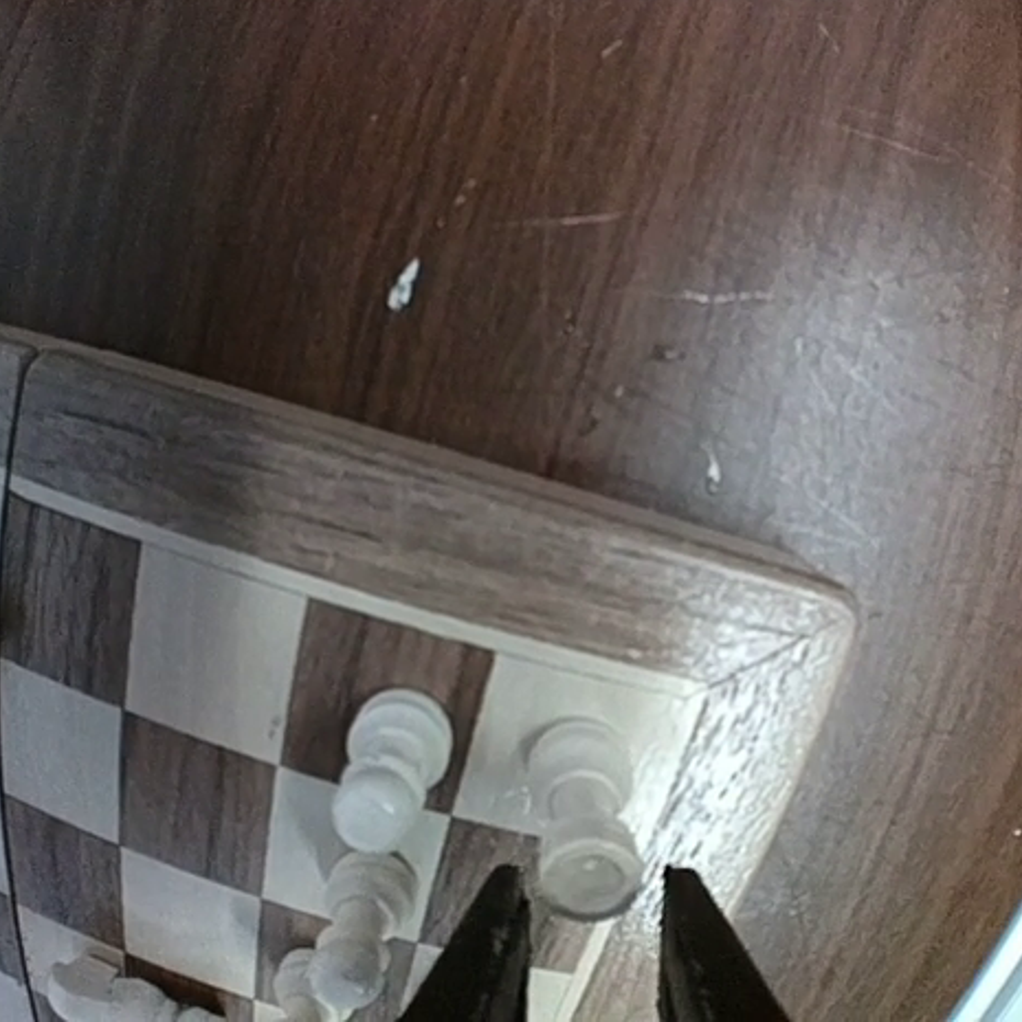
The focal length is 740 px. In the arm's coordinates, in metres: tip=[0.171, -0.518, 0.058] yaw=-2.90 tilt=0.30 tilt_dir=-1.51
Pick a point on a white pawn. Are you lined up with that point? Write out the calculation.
White pawn: pixel (401, 735)
Where the gripper would land: (596, 898)
Offset right in the image ≈ -0.027 m
Offset up in the image ≈ 0.021 m
Image right, in the arm's axes = (cos(yaw), sin(yaw)) = (cos(-2.90), sin(-2.90)) = (-0.971, -0.239)
Image up, in the arm's axes = (-sin(yaw), cos(yaw)) = (0.239, -0.971)
Move = offset right × image right + offset up × image up = -0.027 × (-0.971, -0.239) + 0.021 × (0.239, -0.971) = (0.031, -0.014) m
New position = tip + move = (0.171, -0.518) + (0.031, -0.014) = (0.202, -0.532) m
Length of the move = √(0.031² + (-0.014)²) = 0.034 m
Lined up (within 0.02 m)? 0.034 ≥ 0.02, so no
